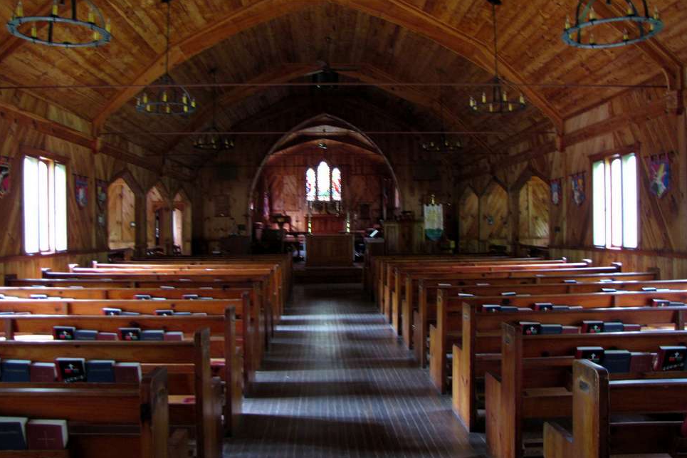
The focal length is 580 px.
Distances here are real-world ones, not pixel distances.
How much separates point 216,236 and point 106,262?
8513 mm

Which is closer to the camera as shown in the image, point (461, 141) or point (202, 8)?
point (202, 8)

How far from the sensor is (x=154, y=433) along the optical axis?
90.7 inches

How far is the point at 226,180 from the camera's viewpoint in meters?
20.9

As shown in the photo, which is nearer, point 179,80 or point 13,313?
point 13,313

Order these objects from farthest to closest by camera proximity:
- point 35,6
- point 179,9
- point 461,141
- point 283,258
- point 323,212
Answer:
point 323,212 → point 461,141 → point 283,258 → point 179,9 → point 35,6

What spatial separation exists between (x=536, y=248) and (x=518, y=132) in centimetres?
298

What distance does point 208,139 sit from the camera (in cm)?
1757

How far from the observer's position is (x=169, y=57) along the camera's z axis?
35.8 feet

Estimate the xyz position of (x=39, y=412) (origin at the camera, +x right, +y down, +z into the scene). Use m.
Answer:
(-1.28, 0.77, 2.42)

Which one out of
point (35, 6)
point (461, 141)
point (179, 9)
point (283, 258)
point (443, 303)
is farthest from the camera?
point (461, 141)

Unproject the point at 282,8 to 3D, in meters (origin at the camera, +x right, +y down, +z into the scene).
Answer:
(-1.14, -4.15, 10.83)

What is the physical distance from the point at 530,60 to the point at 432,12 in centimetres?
202

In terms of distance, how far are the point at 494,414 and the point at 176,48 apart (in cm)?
935

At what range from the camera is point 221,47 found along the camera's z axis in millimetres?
13543

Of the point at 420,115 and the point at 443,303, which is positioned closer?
the point at 443,303

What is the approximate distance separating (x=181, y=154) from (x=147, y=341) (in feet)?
45.9

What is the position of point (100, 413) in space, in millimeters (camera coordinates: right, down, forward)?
(-1033, 782, 2434)

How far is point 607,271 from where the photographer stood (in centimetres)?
891

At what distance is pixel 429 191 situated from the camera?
21113 millimetres

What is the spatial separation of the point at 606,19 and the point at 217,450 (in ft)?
15.7

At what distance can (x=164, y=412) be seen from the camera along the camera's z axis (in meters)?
2.42

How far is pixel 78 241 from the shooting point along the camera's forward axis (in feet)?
36.2
